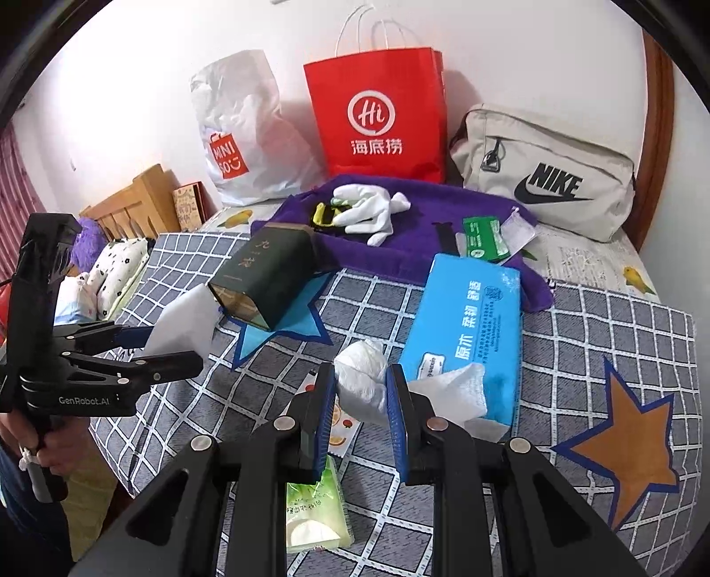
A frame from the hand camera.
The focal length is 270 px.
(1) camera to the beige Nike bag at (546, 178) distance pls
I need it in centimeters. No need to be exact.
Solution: 32 centimetres.
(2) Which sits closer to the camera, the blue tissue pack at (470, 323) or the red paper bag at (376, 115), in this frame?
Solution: The blue tissue pack.
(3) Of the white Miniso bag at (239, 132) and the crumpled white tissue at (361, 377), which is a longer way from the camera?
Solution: The white Miniso bag.
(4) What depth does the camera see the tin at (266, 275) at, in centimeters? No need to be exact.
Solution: 27 centimetres.
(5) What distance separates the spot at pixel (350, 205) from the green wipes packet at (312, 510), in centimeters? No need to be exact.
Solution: 36 centimetres.
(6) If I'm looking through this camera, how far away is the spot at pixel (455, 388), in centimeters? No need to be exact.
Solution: 13 centimetres.
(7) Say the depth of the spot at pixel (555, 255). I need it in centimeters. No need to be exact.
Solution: 32 centimetres.
